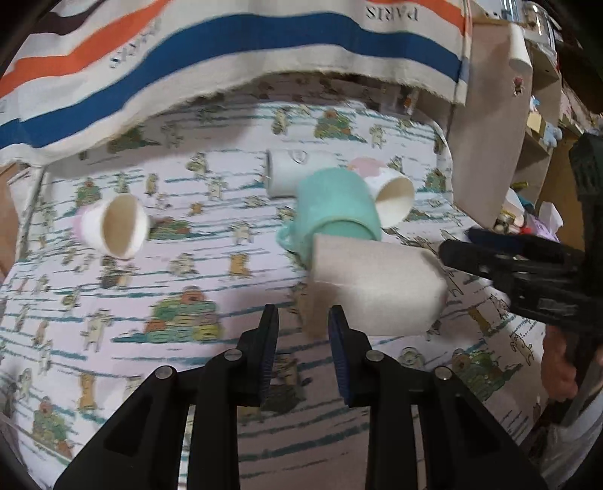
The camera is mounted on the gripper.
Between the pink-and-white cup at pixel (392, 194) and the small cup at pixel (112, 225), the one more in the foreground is the small cup.
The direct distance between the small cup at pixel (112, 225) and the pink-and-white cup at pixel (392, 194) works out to 386mm.
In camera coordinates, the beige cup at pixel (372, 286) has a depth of 143mm.
